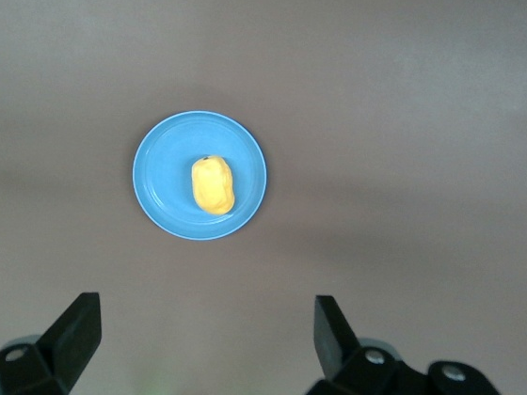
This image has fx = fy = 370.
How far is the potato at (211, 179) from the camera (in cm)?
54.9
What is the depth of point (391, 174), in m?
0.57
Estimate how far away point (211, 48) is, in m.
0.53
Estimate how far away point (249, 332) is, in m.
0.63
